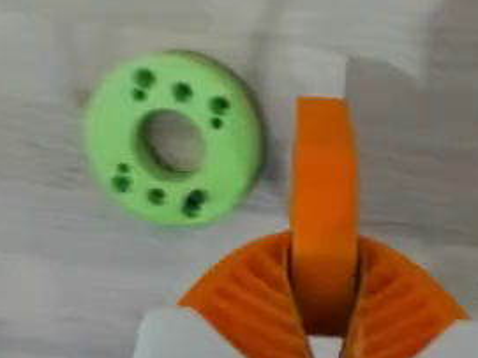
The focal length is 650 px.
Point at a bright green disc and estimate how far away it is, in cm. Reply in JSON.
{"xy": [171, 80], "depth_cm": 31.2}
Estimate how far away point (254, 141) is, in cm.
32.3
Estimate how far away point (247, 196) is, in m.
0.35
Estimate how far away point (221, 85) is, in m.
0.31
